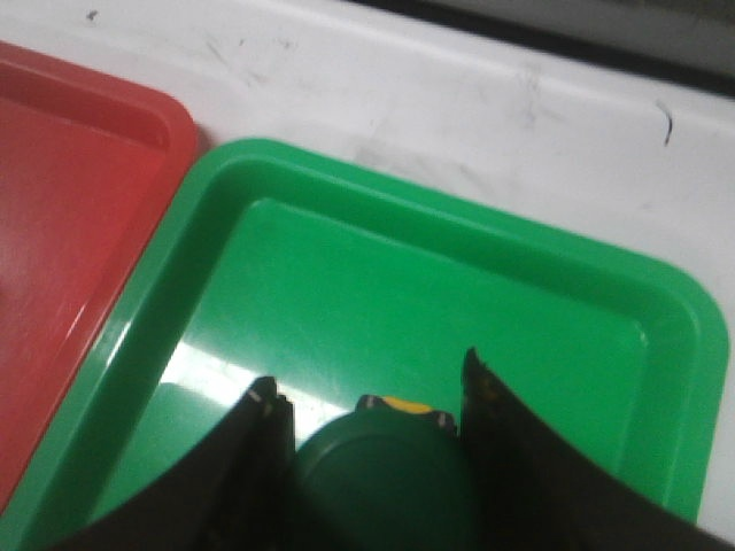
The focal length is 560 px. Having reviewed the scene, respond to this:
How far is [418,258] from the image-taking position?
11.43 inches

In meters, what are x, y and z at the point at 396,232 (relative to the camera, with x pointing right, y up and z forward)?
(0.017, 0.015, 0.288)

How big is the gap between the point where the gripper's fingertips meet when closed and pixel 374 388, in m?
0.159

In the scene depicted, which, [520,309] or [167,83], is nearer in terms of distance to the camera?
[520,309]

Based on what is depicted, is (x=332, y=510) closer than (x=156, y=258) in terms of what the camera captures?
Yes

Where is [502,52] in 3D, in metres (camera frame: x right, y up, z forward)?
(0.080, 0.122, 0.331)

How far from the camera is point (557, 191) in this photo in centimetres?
29.8

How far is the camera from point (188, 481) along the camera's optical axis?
76 millimetres

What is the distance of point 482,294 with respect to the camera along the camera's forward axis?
283 millimetres

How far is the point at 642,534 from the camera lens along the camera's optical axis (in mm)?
61

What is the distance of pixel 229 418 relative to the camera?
94 mm

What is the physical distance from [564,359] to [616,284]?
43mm

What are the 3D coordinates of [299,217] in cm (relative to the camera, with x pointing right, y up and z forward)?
(-3.5, 2.4, 30.2)

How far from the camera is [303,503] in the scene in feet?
0.307

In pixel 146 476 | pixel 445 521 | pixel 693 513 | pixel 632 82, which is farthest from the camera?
pixel 632 82

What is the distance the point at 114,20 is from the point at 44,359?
210mm

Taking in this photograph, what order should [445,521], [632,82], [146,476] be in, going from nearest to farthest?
1. [445,521]
2. [146,476]
3. [632,82]

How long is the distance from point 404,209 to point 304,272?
0.062 m

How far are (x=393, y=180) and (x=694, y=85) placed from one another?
0.185 metres

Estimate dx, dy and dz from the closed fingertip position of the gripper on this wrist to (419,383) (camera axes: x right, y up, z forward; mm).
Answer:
(24, -27, 155)

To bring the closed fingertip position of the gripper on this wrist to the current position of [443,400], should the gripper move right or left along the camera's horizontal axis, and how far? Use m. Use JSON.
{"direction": "right", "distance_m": 0.035}

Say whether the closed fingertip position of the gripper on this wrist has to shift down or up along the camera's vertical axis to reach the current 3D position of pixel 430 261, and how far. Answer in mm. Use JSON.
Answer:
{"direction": "up", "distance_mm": 32}

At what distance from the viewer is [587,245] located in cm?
25.7

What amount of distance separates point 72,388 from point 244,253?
0.100 metres

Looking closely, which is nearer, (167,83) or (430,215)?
(430,215)

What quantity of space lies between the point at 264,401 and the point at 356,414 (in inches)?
0.68

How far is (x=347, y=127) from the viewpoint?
1.047ft
